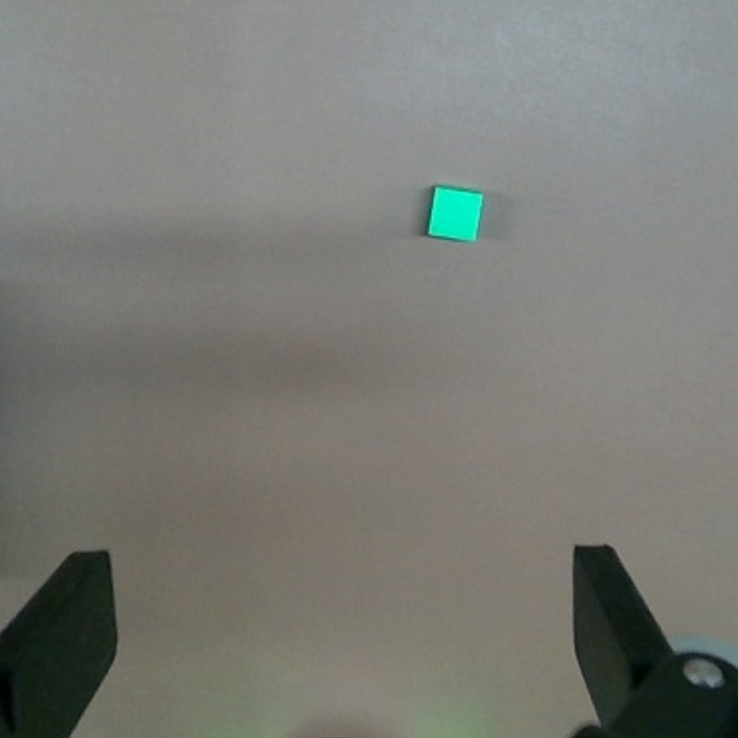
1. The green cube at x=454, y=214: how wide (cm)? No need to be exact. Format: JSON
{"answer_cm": 4}
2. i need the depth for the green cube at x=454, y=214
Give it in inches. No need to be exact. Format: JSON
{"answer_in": 23}
